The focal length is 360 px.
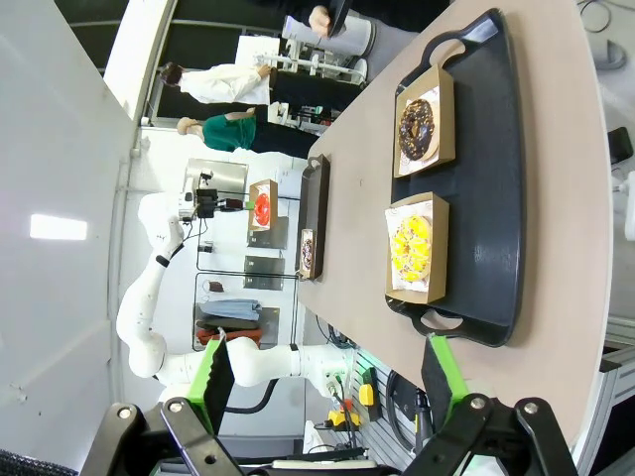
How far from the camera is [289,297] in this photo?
4.619 m

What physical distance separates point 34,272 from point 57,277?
394mm

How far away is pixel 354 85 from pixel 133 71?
2.943 meters

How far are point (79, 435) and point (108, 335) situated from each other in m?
1.359

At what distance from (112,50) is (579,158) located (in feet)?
16.098

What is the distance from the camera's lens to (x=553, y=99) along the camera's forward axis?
286mm

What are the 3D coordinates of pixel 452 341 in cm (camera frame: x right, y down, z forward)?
(16.6, 12.1, 42.8)

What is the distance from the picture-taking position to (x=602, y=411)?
0.288 meters

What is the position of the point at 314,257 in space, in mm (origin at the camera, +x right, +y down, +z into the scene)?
(-24, 32, 1041)

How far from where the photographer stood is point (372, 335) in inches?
26.24

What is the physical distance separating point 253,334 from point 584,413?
4334 mm

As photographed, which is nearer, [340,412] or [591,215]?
[591,215]

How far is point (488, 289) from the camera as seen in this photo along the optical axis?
1.214ft

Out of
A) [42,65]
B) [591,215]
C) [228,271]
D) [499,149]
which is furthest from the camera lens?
[228,271]

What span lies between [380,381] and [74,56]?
311.5 cm

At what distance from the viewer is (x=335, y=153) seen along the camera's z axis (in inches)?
39.72

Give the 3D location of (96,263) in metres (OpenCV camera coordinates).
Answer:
(-2.392, 0.180, 3.300)

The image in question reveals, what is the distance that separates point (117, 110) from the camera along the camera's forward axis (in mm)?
3374

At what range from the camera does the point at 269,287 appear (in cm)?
455.7

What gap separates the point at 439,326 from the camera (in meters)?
0.436

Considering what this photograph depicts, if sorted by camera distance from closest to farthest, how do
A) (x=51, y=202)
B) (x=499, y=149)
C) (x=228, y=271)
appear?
(x=499, y=149), (x=51, y=202), (x=228, y=271)

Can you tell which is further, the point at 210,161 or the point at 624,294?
the point at 210,161

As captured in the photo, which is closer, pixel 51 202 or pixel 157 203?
pixel 157 203
